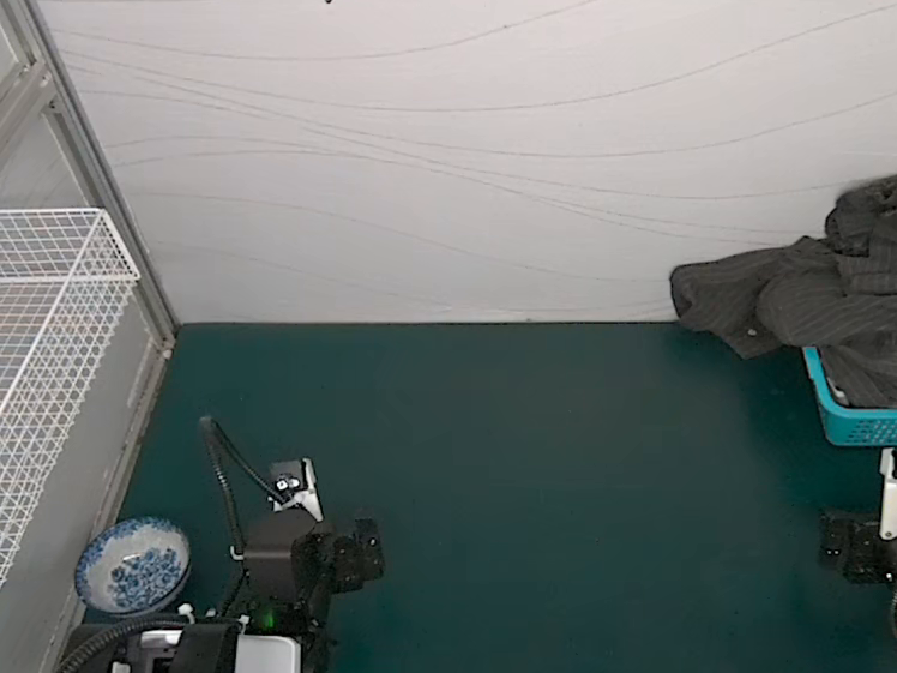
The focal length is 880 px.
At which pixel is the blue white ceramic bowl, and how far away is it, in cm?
(134, 569), 98.0 cm
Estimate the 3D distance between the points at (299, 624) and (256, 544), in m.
0.081
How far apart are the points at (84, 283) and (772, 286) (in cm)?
80.5
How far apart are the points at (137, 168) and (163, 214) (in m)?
0.071
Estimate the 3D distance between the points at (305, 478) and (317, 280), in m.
0.457
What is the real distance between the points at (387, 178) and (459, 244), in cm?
12.9
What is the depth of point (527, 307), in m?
1.239
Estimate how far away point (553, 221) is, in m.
1.147
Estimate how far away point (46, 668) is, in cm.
97.0
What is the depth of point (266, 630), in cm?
75.7
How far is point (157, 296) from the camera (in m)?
1.213
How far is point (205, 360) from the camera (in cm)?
121.5
